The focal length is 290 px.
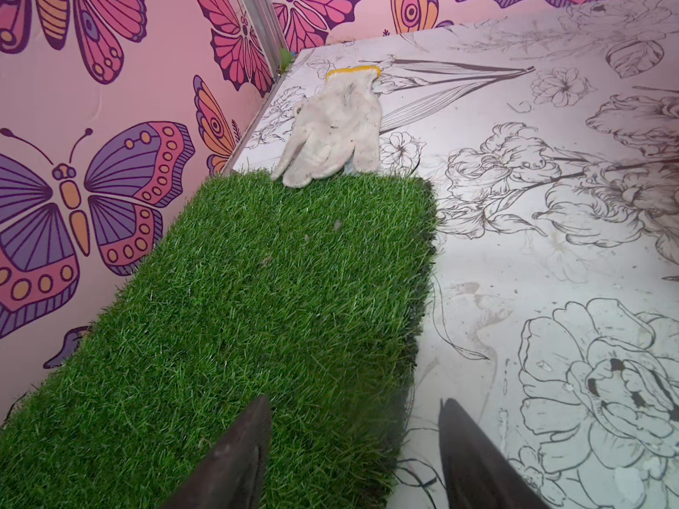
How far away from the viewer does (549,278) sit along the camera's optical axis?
19.4cm

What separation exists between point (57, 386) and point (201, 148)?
0.959ft

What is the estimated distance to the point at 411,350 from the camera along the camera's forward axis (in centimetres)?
19.0

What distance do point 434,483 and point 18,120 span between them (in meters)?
0.385

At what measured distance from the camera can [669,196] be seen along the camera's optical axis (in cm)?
19.8

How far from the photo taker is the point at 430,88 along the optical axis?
34.3 centimetres

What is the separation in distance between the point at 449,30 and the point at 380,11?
119mm

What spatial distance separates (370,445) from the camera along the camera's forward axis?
0.167 m

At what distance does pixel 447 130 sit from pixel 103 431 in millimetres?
370

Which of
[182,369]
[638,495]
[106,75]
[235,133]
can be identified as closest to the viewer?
[638,495]

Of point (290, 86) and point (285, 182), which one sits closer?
point (285, 182)

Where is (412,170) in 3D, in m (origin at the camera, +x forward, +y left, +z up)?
(0.280, -0.071, 0.077)

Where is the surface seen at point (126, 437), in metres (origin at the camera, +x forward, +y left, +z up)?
(0.205, 0.142, -0.114)

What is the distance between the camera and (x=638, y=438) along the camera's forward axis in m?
0.143

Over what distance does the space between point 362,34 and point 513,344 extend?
505mm

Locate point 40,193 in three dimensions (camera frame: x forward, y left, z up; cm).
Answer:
(25.9, 25.4, 4.9)

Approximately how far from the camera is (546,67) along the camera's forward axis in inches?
12.05

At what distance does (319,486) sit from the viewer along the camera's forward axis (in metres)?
0.164

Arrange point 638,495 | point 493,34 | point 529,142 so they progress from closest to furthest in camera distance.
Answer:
point 638,495
point 529,142
point 493,34

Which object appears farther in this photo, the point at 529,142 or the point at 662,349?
the point at 529,142

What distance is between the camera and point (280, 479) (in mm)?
169

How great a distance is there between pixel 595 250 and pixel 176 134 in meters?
0.443
